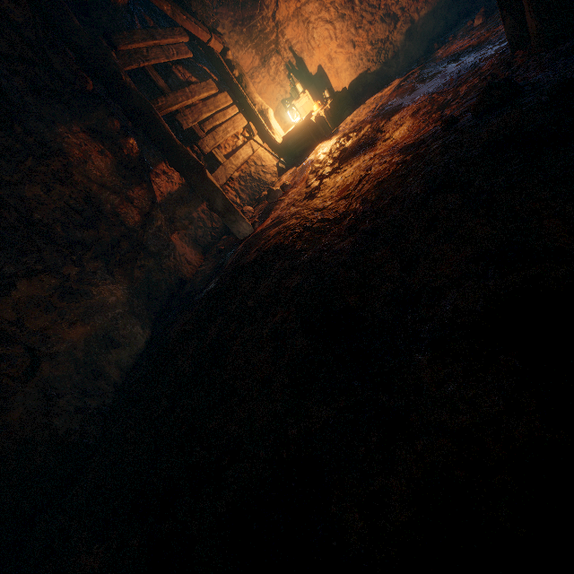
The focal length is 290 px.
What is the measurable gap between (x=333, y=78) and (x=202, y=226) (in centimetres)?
531

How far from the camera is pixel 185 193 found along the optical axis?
534 centimetres

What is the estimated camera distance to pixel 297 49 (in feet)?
23.6

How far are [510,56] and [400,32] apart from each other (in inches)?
193

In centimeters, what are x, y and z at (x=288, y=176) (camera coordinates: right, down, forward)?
(3, -228, 591)

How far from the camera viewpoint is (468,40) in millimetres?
5000

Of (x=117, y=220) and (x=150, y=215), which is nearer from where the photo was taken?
(x=117, y=220)

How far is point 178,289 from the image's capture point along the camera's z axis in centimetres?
472

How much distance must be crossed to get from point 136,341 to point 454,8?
29.4ft

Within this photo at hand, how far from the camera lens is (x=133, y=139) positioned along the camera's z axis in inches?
171

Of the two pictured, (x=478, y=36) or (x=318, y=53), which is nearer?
(x=478, y=36)

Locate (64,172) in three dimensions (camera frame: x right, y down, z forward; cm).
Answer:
(-276, -141, 355)

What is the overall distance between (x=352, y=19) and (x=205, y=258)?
6.24 metres

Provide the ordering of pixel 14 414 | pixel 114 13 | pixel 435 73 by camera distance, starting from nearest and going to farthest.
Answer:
pixel 14 414 < pixel 435 73 < pixel 114 13

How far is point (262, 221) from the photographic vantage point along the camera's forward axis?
5047mm

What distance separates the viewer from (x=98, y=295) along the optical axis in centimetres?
367

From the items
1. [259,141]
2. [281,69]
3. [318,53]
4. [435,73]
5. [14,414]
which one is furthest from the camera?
[281,69]

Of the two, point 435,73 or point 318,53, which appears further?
point 318,53

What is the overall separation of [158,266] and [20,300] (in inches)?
68.8

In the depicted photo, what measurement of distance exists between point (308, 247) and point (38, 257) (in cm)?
313

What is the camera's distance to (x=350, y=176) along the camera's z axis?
12.0ft

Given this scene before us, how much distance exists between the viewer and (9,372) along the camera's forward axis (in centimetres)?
258

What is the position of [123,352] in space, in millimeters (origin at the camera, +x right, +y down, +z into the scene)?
(-2036, 820, 3570)
